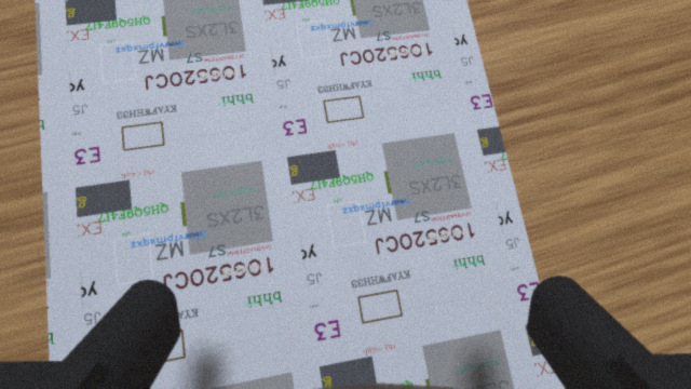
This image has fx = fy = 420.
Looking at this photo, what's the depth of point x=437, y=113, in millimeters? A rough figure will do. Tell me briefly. 203 millimetres, roughly.
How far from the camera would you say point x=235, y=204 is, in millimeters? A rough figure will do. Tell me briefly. I'd say 187 millimetres.
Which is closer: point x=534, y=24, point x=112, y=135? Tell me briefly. That's point x=112, y=135.
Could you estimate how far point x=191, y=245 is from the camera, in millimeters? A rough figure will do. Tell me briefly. Point x=191, y=245 sits about 182 millimetres away.
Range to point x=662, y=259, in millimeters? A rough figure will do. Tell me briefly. Roughly 198 millimetres.
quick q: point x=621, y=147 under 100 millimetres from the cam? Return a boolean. false
